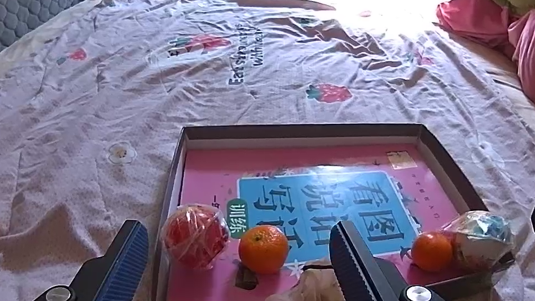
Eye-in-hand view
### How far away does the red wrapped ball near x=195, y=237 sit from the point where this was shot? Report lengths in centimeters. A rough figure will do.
22 cm

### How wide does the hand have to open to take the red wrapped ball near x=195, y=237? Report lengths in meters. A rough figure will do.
0.05 m

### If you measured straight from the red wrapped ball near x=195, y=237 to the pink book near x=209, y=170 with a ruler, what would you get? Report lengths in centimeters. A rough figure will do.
15 cm

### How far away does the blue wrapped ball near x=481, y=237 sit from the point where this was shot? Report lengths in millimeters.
209 mm

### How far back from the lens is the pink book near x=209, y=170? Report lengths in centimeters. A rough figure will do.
37 cm

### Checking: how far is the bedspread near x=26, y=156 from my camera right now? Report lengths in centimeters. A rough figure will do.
36 cm

